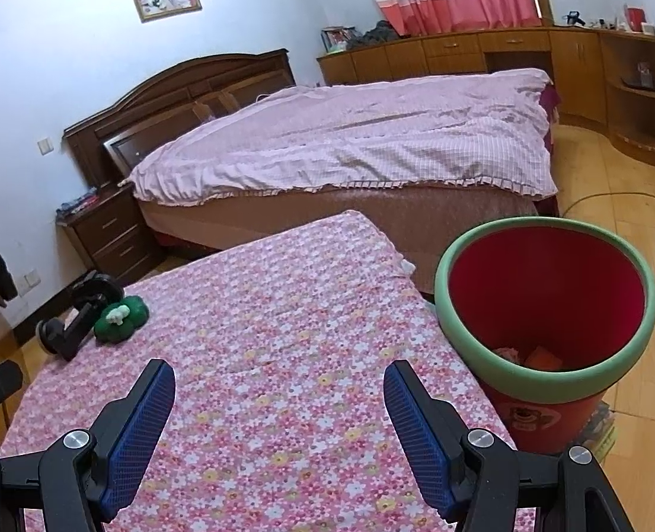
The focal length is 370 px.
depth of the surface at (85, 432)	7 centimetres
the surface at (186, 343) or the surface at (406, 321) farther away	The surface at (186, 343)
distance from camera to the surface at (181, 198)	152 centimetres
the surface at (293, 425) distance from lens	29 centimetres
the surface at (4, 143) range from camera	138 centimetres
